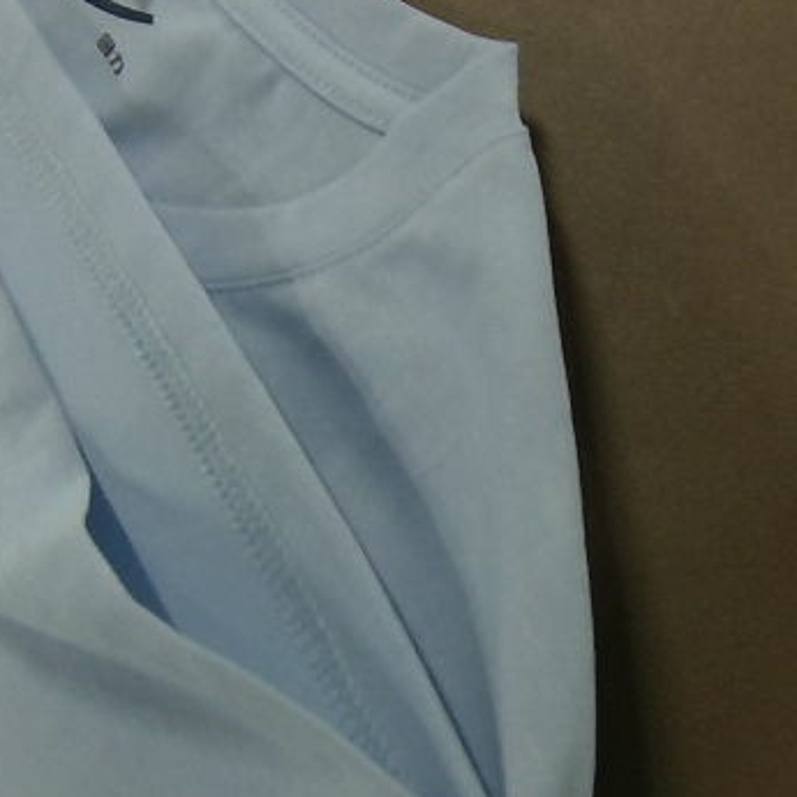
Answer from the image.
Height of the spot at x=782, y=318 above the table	0.0 cm
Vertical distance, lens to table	20.3 cm
